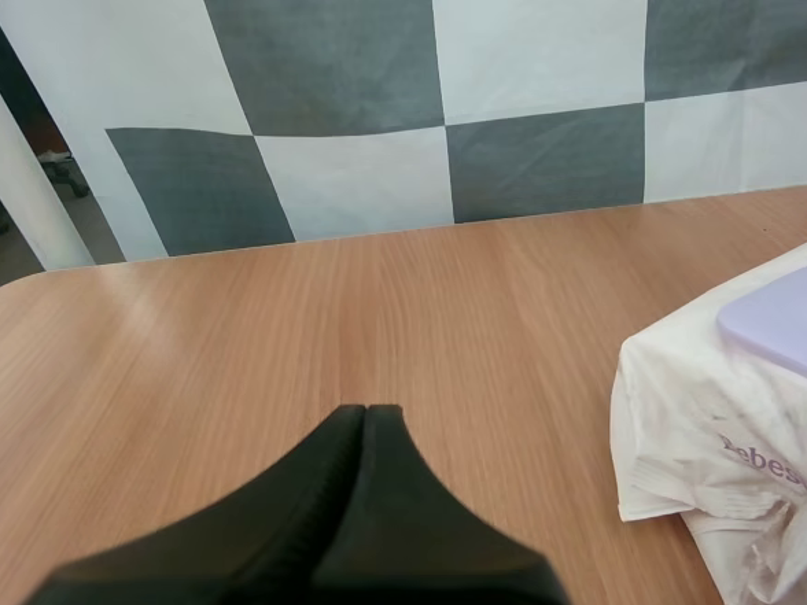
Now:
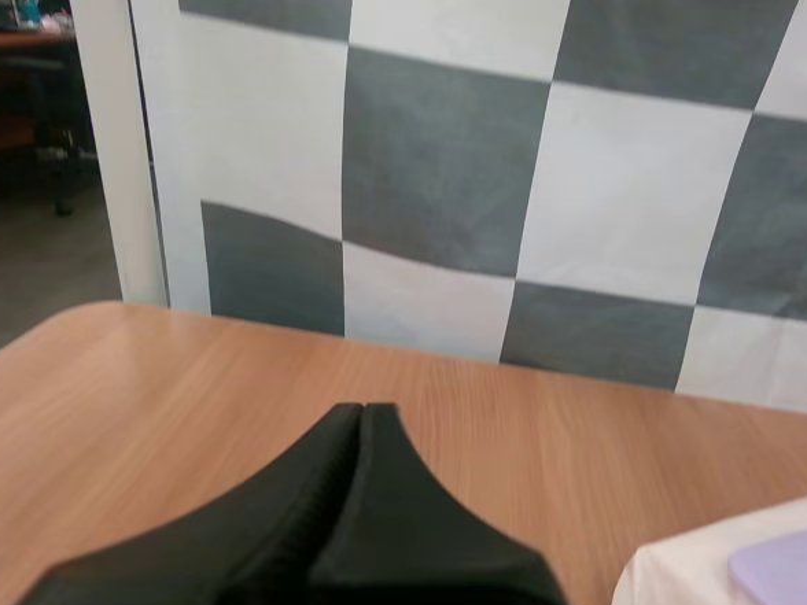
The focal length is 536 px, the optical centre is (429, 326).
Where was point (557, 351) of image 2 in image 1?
[511, 193]
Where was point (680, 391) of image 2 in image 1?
[649, 201]
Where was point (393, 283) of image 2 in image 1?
[318, 168]
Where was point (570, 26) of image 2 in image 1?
out of view
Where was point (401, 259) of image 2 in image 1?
[318, 139]
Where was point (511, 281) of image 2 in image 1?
[441, 129]
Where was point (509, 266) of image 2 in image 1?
[435, 113]
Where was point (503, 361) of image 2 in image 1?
[458, 220]
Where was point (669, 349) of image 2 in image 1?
[627, 157]
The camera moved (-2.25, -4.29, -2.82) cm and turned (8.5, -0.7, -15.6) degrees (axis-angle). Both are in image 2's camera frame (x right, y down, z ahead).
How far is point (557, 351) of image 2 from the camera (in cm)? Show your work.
In image 1: (511, 193)
Lens distortion: small
Corrected for the turn = (511, 193) rotated by (-8.5, 0.7, 15.6) degrees = (537, 301)
Disparity in y = 301 - 351 = -50 px
Pixels from centre = 301 - 326 = -25 px
Depth = (focal length * move down - pixels from centre * move ahead) / disparity = (536 * (-4.29) - (-25) * (-2.82)) / (-50) = (-2299.44 - 70.5) / (-50) = -2369.94 / (-50) = 47.4 cm
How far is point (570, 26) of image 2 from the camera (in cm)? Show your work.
In image 1: out of view, so can't triangulate
Estimated depth ≈ 38.3 cm
